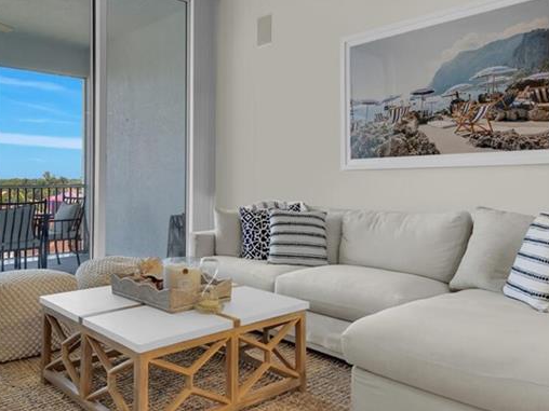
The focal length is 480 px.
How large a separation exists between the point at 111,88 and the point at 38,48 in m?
0.68

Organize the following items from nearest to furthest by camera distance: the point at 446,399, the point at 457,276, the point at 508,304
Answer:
1. the point at 446,399
2. the point at 508,304
3. the point at 457,276

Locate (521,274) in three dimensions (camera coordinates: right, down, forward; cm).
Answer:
(103, 29, 226)

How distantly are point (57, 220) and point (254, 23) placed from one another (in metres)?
2.50

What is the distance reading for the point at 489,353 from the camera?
1683 mm

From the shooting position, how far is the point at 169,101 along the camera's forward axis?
14.9ft

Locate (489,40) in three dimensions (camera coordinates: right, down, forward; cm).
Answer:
(126, -100, 304)

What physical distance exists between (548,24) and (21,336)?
3338 mm

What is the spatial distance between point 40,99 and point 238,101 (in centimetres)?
179

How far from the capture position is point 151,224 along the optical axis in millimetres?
4481

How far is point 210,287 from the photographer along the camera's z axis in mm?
2147

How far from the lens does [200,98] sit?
4.62 m

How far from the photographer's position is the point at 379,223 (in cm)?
327

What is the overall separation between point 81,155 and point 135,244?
0.97 metres

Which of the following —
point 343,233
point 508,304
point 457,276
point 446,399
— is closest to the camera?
point 446,399

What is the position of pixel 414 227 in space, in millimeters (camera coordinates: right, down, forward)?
(817, 119, 3078)

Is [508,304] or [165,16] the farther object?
[165,16]

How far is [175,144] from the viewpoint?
182 inches

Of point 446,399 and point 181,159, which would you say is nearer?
point 446,399

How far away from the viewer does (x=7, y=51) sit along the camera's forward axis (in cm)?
352

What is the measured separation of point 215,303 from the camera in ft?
6.71

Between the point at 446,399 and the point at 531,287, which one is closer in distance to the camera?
the point at 446,399

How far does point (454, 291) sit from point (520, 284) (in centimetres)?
54
